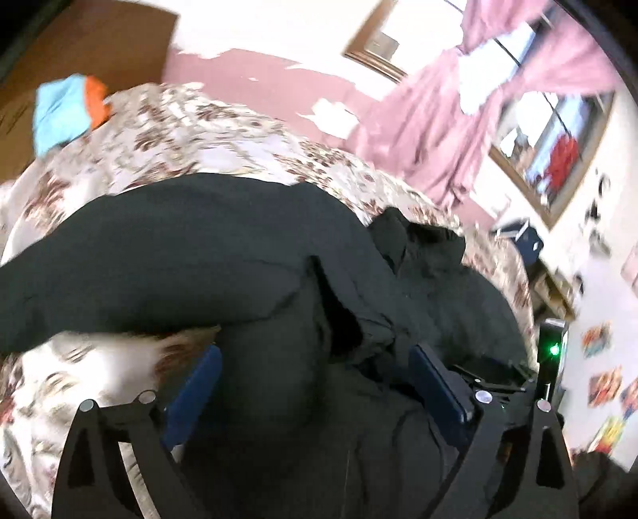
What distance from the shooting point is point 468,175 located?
99.6 cm

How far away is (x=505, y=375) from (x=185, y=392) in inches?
13.84

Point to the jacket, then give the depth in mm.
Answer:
(247, 272), 176 mm

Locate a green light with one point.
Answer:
(552, 349)

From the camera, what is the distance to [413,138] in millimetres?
948

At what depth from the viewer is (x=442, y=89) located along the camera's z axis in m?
0.77

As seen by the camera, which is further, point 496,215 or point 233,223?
point 496,215

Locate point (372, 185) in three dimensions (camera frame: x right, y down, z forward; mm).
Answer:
(200, -325, 804)

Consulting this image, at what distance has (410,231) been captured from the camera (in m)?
0.47

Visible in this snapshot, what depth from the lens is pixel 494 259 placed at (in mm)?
997

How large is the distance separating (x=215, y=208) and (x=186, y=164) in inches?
10.92

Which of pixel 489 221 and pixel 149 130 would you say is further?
pixel 489 221

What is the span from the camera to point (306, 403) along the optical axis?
14.5 cm

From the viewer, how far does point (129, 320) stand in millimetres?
131

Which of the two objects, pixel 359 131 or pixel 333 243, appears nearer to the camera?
pixel 333 243

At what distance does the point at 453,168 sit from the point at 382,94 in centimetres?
49.9

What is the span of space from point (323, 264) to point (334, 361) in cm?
8.2

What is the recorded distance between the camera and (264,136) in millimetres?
700

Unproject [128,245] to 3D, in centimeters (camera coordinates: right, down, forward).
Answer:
(-13.7, -2.4, 14.1)
